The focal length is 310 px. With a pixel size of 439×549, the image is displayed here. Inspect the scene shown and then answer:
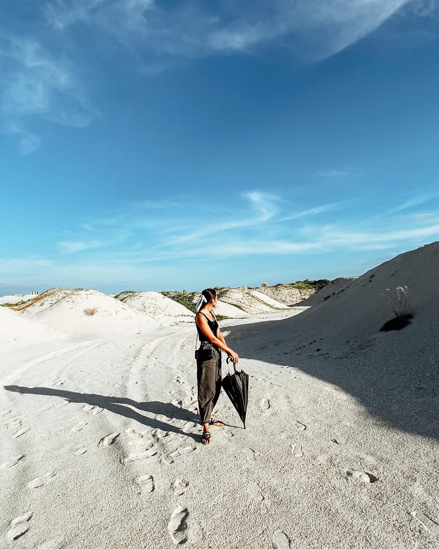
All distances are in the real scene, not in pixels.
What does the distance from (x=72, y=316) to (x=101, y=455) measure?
1492 cm

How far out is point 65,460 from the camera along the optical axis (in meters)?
3.30

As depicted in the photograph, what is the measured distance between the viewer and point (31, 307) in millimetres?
19281

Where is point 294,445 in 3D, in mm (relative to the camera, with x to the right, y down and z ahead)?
(815, 1880, 3344)

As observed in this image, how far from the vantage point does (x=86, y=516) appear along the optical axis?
7.97ft

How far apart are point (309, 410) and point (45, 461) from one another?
324cm

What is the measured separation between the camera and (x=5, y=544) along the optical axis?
2.20 metres

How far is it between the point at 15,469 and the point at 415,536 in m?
3.61

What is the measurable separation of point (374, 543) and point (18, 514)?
2.71m

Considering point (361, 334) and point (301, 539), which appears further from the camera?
point (361, 334)

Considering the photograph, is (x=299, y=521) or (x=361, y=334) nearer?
(x=299, y=521)

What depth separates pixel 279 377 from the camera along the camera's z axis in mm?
5873

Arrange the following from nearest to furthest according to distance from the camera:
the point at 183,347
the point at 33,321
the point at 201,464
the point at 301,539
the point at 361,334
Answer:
the point at 301,539 → the point at 201,464 → the point at 361,334 → the point at 183,347 → the point at 33,321

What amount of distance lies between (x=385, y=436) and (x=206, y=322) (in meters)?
2.37

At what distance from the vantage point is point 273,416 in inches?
163

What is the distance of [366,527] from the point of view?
2.16 meters

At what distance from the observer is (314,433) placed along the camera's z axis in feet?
11.8

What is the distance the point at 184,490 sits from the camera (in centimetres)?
268

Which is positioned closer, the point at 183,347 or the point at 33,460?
the point at 33,460

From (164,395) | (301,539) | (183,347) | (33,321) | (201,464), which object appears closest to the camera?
(301,539)

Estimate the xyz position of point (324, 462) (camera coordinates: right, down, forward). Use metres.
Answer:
(1.02, 1.84, 2.98)

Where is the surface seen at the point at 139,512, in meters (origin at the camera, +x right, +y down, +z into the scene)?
(-0.63, 1.89, 2.44)

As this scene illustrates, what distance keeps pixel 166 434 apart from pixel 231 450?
0.92 m
